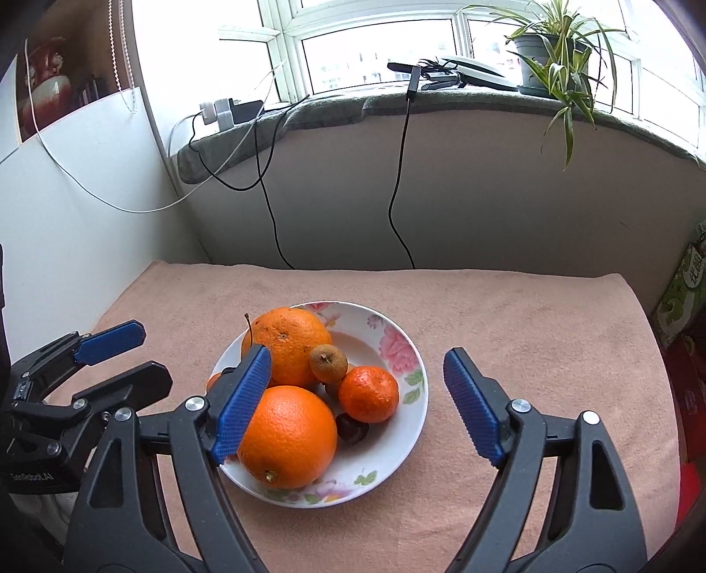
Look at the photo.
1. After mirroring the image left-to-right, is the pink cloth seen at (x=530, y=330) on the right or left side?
left
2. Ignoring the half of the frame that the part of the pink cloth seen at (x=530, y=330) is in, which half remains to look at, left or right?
left
